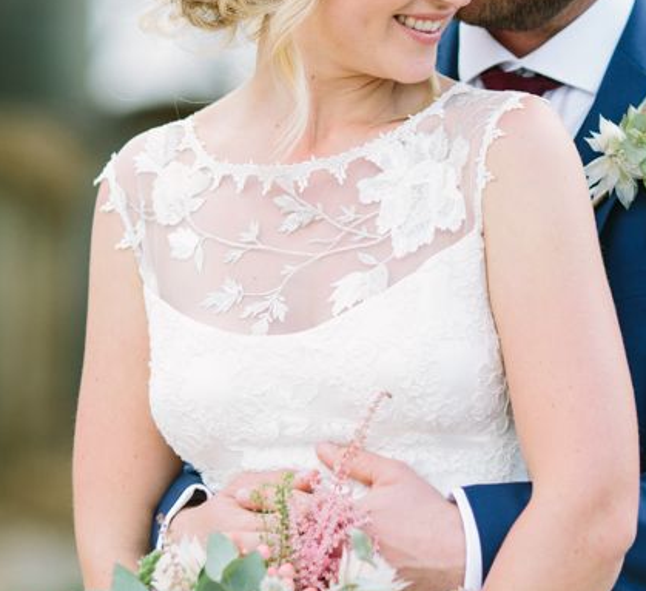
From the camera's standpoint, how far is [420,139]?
2768mm

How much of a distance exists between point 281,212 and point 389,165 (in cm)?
18

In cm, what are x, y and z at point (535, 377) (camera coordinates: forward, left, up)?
(253, -29, -11)

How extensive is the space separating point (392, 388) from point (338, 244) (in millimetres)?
237

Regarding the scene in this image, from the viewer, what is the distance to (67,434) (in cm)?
1024

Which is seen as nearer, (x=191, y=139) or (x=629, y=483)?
(x=629, y=483)

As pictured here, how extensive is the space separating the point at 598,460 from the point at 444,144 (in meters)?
0.53

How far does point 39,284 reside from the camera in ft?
33.4

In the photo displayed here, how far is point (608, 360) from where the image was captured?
252 cm

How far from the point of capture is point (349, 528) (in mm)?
2496

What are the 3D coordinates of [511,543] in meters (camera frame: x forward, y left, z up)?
(2.55, -0.25, -0.33)

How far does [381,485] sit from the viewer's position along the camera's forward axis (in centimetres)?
263

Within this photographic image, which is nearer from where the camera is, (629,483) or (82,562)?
(629,483)

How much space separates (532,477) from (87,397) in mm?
749

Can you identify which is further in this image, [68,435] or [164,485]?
[68,435]

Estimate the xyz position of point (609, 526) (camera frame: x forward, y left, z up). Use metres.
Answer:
(2.51, -0.38, -0.31)

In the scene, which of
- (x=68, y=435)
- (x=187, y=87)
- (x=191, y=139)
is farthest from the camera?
(x=187, y=87)

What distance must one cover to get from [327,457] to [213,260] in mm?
372

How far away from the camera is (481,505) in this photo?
8.58 ft

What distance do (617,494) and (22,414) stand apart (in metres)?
7.81

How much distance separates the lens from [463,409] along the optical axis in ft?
8.77

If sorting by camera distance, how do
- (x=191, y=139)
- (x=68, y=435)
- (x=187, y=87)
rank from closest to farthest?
(x=191, y=139) → (x=68, y=435) → (x=187, y=87)

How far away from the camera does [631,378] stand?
9.15 feet
